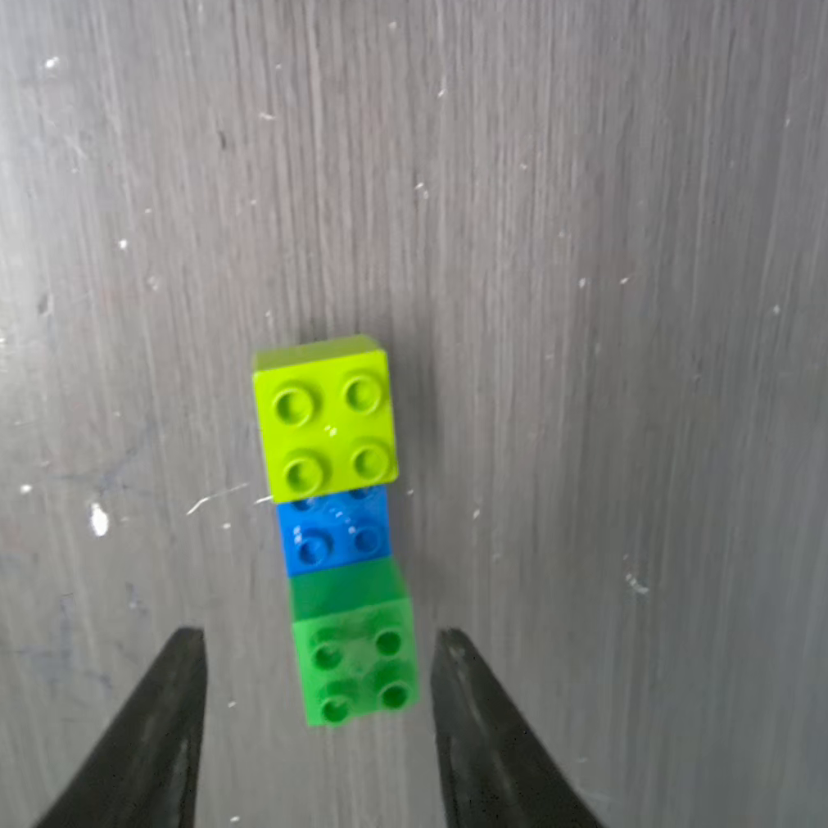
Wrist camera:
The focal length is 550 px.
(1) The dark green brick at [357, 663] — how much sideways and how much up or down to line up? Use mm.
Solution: That's 5 mm right and 47 mm down.
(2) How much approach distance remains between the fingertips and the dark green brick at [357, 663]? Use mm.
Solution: 31 mm.
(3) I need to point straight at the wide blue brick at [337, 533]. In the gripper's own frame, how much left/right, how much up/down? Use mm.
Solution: Move the gripper 1 mm left and 25 mm down.
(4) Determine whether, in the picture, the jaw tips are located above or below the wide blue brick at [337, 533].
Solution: The jaw tips appear below the wide blue brick at [337, 533] in the picture.
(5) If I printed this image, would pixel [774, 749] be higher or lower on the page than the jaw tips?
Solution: Pixel [774, 749] is lower in the image.
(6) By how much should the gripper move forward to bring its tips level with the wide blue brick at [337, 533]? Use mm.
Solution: Roughly 52 mm ahead of the tips.
